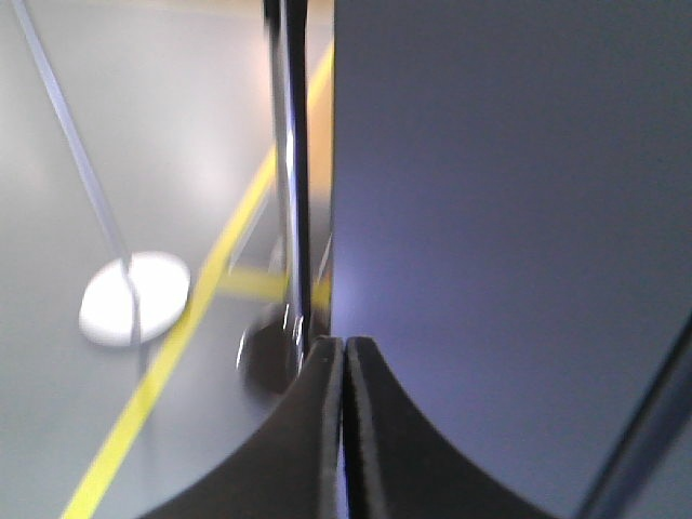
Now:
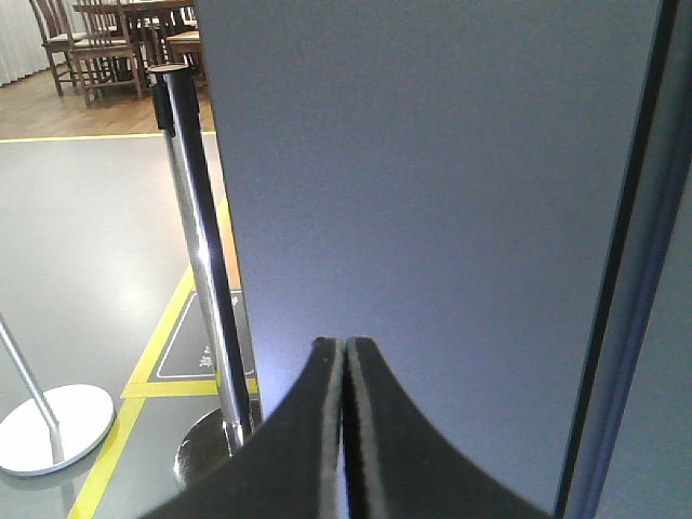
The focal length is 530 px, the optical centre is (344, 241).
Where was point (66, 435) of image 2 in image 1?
[145, 311]
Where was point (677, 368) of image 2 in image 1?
out of view
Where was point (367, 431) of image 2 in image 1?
on the gripper
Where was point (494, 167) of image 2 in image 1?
[621, 162]
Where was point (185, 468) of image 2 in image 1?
[246, 361]
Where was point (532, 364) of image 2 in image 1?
[608, 356]
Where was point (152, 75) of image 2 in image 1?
out of view
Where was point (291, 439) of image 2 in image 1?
on the gripper
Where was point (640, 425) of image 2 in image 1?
out of view
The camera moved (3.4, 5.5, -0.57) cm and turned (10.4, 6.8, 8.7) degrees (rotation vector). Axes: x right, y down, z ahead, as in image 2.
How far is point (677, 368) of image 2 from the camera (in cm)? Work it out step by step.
Match in image 1: out of view, so can't triangulate
Estimated depth ≈ 58.7 cm
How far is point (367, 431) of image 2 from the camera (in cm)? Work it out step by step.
Match in image 1: it moves with the camera, so can't triangulate
Estimated depth ≈ 8.0 cm
